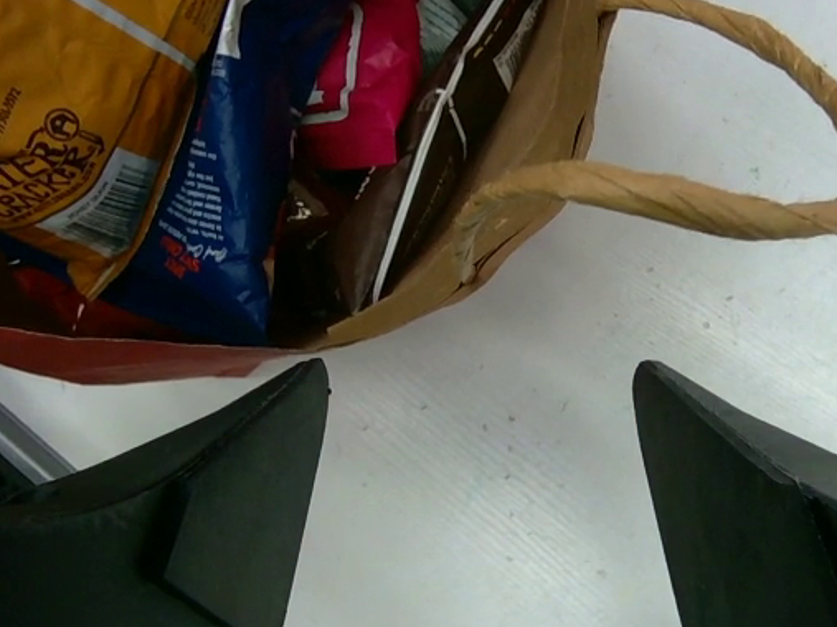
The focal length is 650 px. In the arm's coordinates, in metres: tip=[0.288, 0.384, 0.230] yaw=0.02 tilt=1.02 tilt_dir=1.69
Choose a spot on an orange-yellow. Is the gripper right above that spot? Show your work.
Orange-yellow: at (76, 58)
Spot straight below the gripper: (547, 384)
Gap right in the image ≈ -0.113 m
Gap up in the image ≈ 0.087 m
Image right, in the arm's axes = (cos(yaw), sin(yaw)) = (cos(0.02), sin(0.02)) = (1.000, 0.020)
Image up, in the arm's axes = (-sin(yaw), cos(yaw)) = (-0.020, 1.000)
Move = gap right · image right + gap up · image up = -0.113 · (1.000, 0.020) + 0.087 · (-0.020, 1.000) = (-0.115, 0.085) m
Target = tip + move = (0.288, 0.384) + (-0.115, 0.085) = (0.173, 0.469) m
Length of the move = √((-0.115)² + 0.085²) = 0.143 m
Lined up (within 0.02 m)? 0.143 ≥ 0.02, so no
